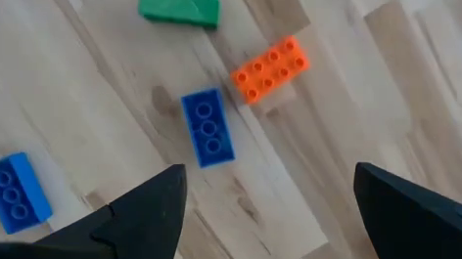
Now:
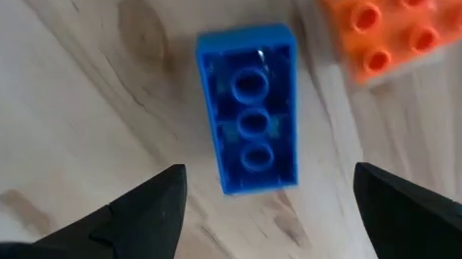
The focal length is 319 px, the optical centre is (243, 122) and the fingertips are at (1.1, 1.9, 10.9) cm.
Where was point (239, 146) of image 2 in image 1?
[204, 141]
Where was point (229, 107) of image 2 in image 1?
[197, 122]
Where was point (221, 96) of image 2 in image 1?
[193, 115]
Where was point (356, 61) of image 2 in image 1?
[245, 95]
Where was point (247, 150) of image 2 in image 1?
[208, 143]
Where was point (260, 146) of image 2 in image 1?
[214, 140]
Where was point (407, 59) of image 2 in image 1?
[265, 91]
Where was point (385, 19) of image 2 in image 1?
[249, 76]
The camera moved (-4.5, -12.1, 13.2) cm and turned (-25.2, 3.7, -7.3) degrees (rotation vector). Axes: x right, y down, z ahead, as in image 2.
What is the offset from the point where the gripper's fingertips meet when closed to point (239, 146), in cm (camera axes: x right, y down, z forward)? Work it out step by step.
In image 1: (204, 141)
Lens distortion: small
Corrected for the turn = (204, 141) rotated by (25.2, -3.7, 7.3) degrees = (186, -13)
Parallax in y = -13 - 146 = -159 px
Pixels from centre = -13 - 122 = -135 px
Depth = (focal length * move down - pixels from centre * move ahead) / parallax = (319 * (-12.1) - (-135) * 13.2) / (-159) = (-3859.9 - (-1782)) / (-159) = -2077.9 / (-159) = 13.1 cm
Right of the camera = (x - centre x) * depth / focal length = (239 - 243) * 13.1 / 319 = -0.2 cm
Down from the camera = (y - centre y) * depth / focal length = (146 - 122) * 13.1 / 319 = 1.0 cm
Offset = (right, down, depth) - fingertips = (-0.2, 1.0, 13.1) - (1.1, 1.9, 10.9) = (-1.3, -0.9, 2.2) cm
Is that point where the fingertips would close? no
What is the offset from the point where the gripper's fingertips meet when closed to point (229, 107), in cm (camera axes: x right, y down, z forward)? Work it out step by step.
In image 1: (197, 122)
Lens distortion: small
Corrected for the turn = (197, 122) rotated by (25.2, -3.7, 7.3) degrees = (179, -37)
Parallax in y = -37 - 107 = -144 px
Pixels from centre = -37 - 122 = -159 px
Depth = (focal length * move down - pixels from centre * move ahead) / parallax = (319 * (-12.1) - (-159) * 13.2) / (-144) = (-3859.9 - (-2098.8)) / (-144) = -1761.1 / (-144) = 12.2 cm
Right of the camera = (x - centre x) * depth / focal length = (229 - 243) * 12.2 / 319 = -0.5 cm
Down from the camera = (y - centre y) * depth / focal length = (107 - 122) * 12.2 / 319 = -0.6 cm
Offset = (right, down, depth) - fingertips = (-0.5, -0.6, 12.2) - (1.1, 1.9, 10.9) = (-1.6, -2.5, 1.3) cm
Is that point where the fingertips would close? no
